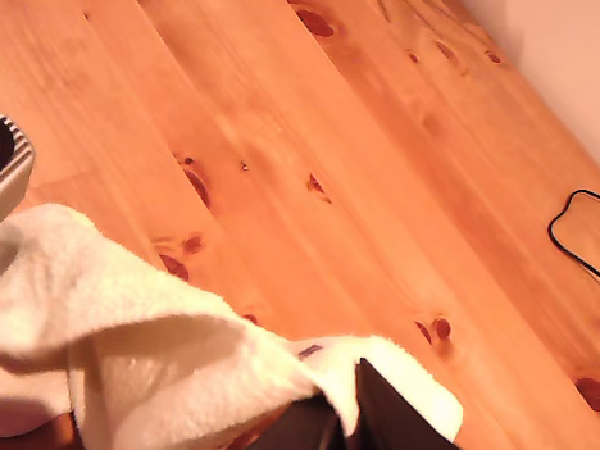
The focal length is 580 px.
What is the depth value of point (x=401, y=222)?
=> Roughly 18.9 inches.
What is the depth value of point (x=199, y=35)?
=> Roughly 20.3 inches.
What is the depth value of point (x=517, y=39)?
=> Roughly 25.5 inches.
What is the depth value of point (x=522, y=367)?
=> Roughly 17.3 inches.
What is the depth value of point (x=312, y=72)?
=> Roughly 21.3 inches.
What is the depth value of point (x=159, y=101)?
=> Roughly 18.1 inches.
